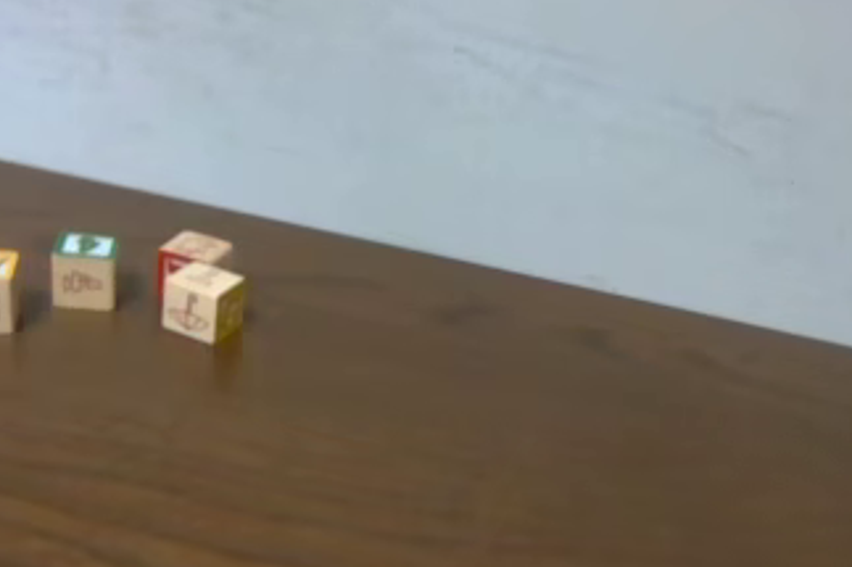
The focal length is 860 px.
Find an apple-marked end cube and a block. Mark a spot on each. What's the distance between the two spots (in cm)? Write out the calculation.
Apple-marked end cube: pixel (201, 291), depth ~ 44.1 cm
Block: pixel (83, 251), depth ~ 43.6 cm
Offset across the image ~ 6.3 cm
Depth offset = 44.1 - 43.6 = 0.5 cm
Distance = sqrt(offset across the image**2 + depth offset**2) = sqrt(6.3**2 + 0.5**2) = 6.3 cm
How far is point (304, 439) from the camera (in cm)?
40.2
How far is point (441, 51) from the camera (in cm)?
54.3
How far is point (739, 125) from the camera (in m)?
0.570
